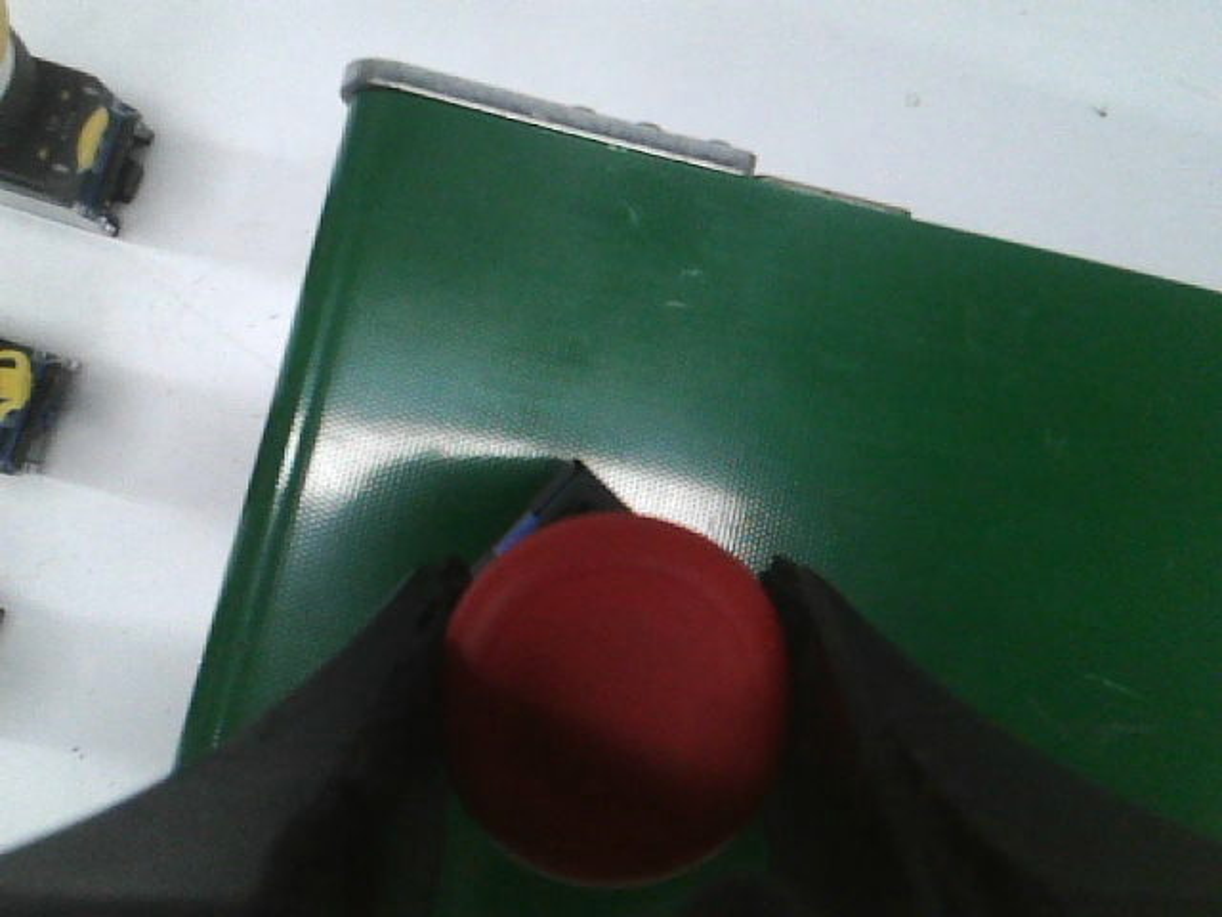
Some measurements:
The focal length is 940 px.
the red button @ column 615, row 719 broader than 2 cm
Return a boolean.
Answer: True
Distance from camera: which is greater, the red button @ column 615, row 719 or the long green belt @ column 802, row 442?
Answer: The long green belt.
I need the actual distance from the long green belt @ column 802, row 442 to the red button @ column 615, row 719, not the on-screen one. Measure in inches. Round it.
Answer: 4 in.
